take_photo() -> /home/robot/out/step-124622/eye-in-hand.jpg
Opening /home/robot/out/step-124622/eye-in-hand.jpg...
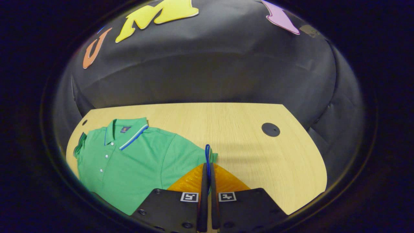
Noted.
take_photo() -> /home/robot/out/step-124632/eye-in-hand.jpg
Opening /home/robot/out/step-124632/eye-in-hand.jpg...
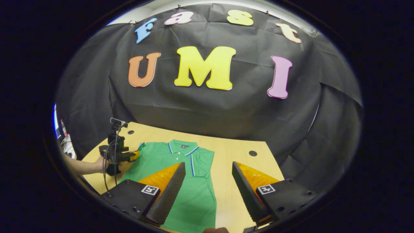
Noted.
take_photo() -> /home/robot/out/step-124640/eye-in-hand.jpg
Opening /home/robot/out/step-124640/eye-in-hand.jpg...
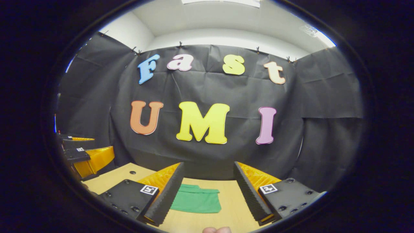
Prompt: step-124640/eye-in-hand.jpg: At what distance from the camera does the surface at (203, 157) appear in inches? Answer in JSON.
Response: {"answer_in": 27}

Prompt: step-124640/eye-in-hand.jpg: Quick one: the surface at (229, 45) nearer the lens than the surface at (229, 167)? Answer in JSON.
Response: {"answer": false}

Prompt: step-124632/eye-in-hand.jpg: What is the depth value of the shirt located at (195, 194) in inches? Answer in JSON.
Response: {"answer_in": 12}

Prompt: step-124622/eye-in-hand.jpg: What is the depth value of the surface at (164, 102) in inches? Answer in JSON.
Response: {"answer_in": 14}

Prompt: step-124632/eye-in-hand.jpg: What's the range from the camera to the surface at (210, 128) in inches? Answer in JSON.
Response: {"answer_in": 27}

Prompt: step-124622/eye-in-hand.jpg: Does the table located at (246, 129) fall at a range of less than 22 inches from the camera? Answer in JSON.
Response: {"answer": true}

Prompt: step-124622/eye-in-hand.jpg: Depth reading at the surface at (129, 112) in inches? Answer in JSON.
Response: {"answer_in": 12}

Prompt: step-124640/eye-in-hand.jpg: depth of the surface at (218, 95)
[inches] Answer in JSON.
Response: {"answer_in": 29}

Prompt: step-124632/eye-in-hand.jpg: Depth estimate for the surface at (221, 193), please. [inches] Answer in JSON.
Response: {"answer_in": 12}

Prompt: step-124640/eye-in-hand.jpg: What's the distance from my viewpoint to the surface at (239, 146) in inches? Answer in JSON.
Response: {"answer_in": 26}

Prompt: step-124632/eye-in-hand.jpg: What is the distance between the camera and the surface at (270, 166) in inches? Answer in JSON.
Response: {"answer_in": 17}

